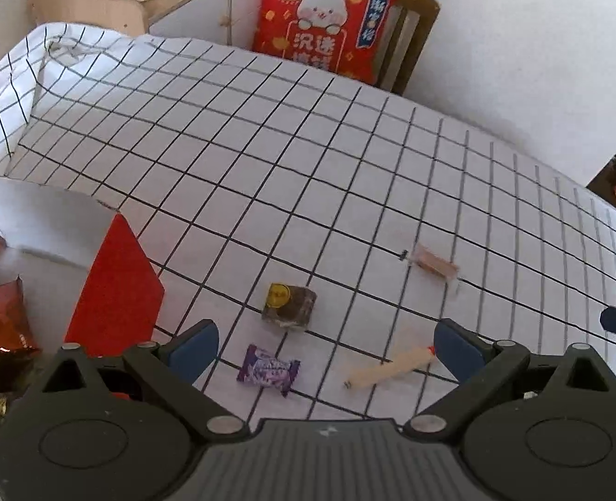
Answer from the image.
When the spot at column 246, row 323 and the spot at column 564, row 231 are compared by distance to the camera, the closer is the spot at column 246, row 323.
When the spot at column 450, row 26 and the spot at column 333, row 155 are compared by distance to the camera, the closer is the spot at column 333, row 155.
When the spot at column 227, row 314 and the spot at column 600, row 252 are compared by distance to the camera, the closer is the spot at column 227, row 314.
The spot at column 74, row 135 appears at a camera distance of 327 millimeters.
